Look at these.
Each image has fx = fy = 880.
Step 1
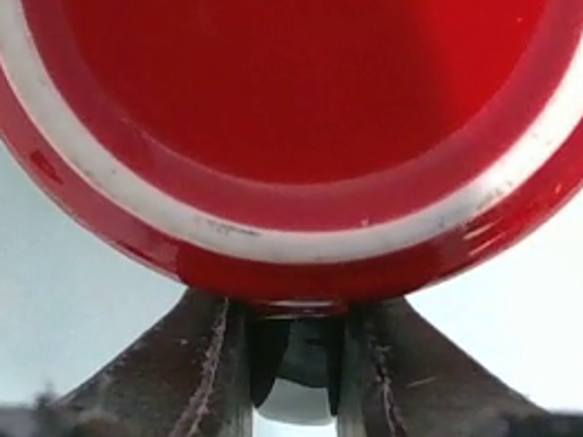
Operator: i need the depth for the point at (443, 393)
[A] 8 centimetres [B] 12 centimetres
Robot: A
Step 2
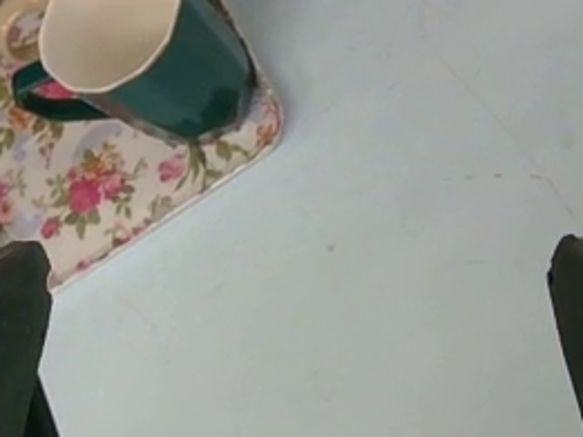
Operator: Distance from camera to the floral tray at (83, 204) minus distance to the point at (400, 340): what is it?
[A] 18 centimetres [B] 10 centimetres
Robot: B
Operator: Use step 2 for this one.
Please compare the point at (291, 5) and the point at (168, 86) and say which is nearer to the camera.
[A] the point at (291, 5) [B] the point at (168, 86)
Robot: B
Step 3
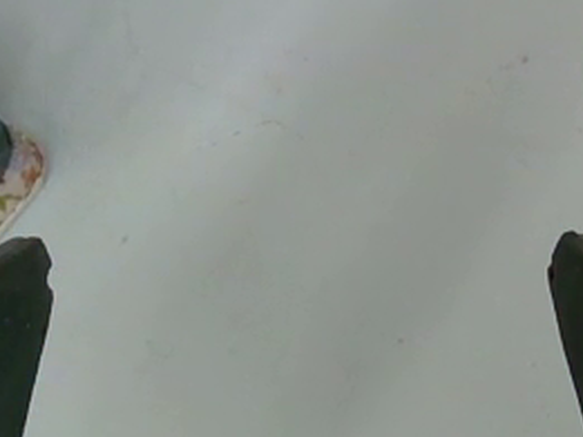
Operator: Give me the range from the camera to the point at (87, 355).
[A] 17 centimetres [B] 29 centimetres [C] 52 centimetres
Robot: C
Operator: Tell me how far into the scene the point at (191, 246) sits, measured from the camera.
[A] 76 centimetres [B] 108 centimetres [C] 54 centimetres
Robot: C
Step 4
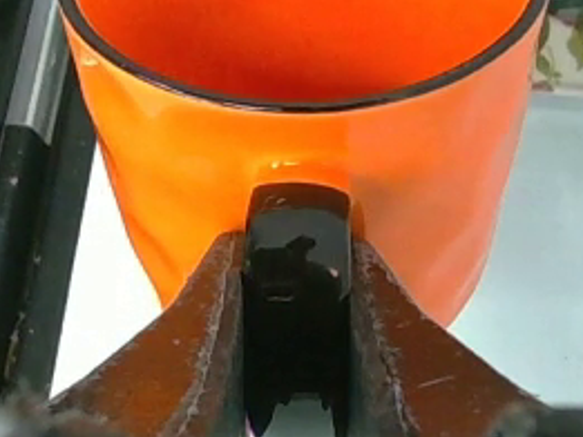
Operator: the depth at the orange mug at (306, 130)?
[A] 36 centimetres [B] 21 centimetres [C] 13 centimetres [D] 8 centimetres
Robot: C
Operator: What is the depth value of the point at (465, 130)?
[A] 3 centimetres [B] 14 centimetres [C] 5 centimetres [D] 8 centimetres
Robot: B
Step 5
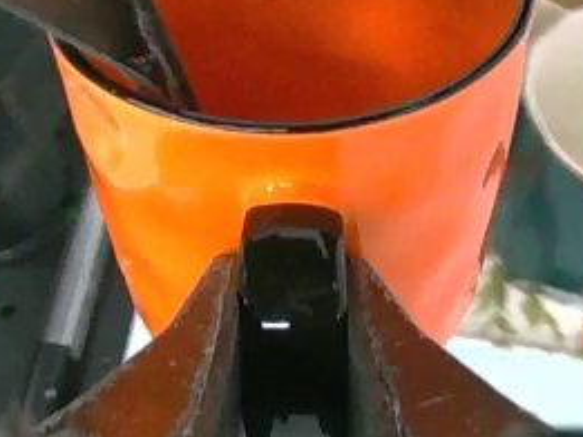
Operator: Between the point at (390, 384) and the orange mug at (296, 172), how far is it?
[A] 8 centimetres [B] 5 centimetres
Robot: B
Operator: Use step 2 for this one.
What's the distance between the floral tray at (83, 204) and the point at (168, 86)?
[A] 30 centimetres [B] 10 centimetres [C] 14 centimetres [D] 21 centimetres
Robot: C
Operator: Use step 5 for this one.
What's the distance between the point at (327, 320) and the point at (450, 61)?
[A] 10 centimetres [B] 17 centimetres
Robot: A
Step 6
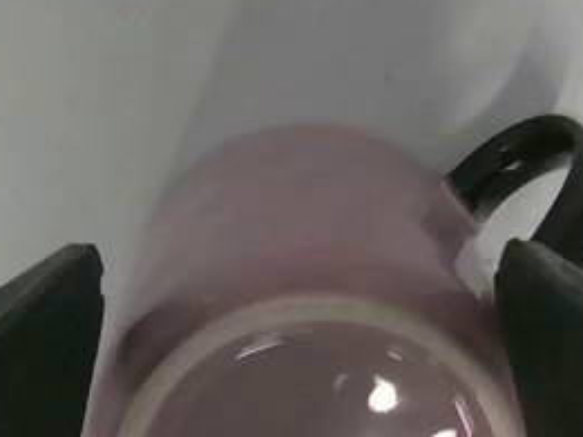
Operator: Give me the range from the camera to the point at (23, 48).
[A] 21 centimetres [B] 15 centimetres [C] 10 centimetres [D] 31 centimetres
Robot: A
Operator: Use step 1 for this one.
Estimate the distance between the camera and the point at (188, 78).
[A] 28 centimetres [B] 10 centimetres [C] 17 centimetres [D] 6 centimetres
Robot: B
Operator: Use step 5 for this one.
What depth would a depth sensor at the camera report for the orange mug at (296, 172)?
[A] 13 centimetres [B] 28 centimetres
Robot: A
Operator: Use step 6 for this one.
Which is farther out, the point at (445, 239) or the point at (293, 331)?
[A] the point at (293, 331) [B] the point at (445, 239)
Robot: B
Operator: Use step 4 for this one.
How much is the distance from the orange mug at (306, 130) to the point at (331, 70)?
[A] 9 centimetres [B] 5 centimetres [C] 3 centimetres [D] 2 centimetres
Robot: A
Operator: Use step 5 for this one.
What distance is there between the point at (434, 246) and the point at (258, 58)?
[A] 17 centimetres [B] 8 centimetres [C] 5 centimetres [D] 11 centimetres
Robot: B
